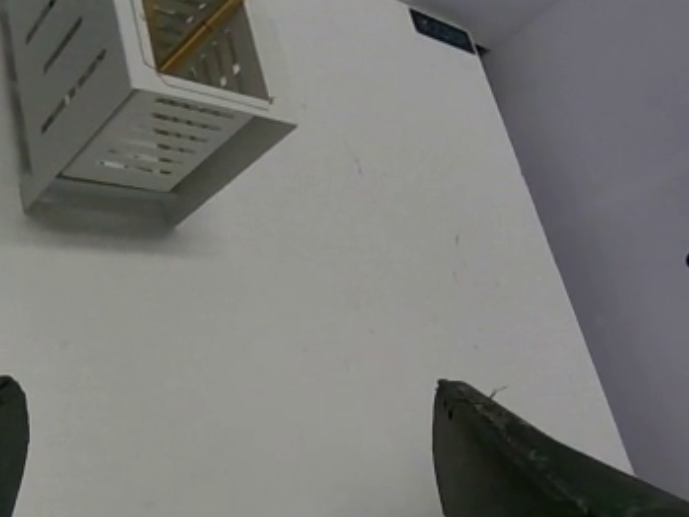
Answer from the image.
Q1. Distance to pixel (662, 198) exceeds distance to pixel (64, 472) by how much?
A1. About 46.4 centimeters further away.

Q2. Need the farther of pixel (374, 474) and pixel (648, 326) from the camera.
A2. Pixel (648, 326) is the farther one.

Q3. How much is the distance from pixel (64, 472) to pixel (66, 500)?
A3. They're about 1.4 centimeters apart.

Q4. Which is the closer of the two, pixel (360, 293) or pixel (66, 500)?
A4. Pixel (66, 500) is closest.

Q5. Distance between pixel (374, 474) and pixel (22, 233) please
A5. My estimate is 28.8 centimeters.

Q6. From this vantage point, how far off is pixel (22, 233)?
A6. I'd estimate 43.2 centimeters.

